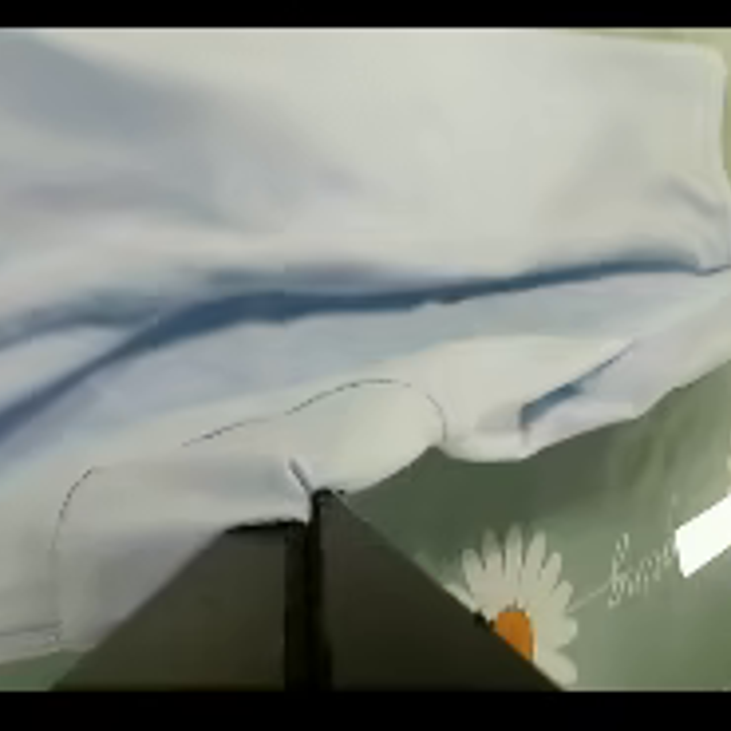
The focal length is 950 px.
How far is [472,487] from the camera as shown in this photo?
0.471 metres

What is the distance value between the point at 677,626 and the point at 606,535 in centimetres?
9.7

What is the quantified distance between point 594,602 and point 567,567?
0.034 m

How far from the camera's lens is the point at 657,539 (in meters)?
0.587

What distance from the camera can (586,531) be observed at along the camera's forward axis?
0.536 m

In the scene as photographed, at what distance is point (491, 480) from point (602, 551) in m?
0.107

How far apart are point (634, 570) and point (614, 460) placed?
0.068m

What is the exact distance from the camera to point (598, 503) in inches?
21.48

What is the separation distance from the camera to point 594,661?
1.752ft

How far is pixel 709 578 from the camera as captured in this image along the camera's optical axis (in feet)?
2.059

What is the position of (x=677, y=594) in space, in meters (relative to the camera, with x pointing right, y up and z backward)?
(0.194, -0.143, -0.599)

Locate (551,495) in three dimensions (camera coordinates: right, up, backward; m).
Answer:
(0.100, -0.070, -0.515)

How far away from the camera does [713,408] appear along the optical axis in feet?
2.094

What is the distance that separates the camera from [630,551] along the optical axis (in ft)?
1.856

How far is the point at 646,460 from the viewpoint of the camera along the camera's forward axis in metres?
0.582

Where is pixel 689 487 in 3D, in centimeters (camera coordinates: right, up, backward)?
(20.6, -7.8, -61.5)

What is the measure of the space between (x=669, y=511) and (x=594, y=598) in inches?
3.70

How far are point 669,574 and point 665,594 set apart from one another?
1.3 centimetres
